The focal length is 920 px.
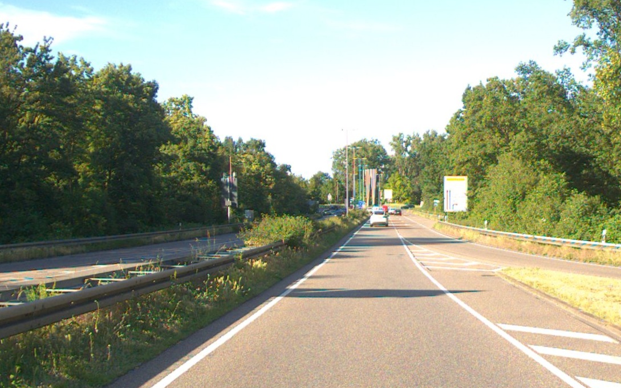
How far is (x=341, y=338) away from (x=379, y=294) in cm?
701

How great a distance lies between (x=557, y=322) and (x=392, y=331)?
9.82ft

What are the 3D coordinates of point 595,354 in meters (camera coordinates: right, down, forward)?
(3.40, 1.82, 10.71)

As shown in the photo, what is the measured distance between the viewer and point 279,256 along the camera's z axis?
95.9 ft

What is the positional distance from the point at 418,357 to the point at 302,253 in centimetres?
2359

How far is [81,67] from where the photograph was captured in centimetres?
7316

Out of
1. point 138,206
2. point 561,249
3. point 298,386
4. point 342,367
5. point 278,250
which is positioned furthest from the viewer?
point 138,206

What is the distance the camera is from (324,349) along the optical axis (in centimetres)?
1125

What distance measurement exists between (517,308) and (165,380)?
29.4 feet

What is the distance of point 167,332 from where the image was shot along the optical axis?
41.6 ft

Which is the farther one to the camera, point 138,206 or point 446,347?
point 138,206

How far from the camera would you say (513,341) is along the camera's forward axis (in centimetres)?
1192

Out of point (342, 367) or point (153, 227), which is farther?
point (153, 227)

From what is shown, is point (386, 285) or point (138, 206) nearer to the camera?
point (386, 285)

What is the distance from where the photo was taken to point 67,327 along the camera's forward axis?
1118 cm

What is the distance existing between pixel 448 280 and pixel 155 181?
59.2 meters

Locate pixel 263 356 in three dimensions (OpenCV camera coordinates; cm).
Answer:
(-54, 180, 1073)

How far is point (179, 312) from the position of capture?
49.0ft

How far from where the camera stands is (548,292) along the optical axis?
752 inches

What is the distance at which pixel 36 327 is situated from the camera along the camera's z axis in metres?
9.96

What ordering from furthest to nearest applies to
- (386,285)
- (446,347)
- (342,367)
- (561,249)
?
(561,249) → (386,285) → (446,347) → (342,367)

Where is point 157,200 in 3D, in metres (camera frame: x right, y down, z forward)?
(-12.69, 0.53, 78.48)

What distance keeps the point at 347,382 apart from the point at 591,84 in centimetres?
6699
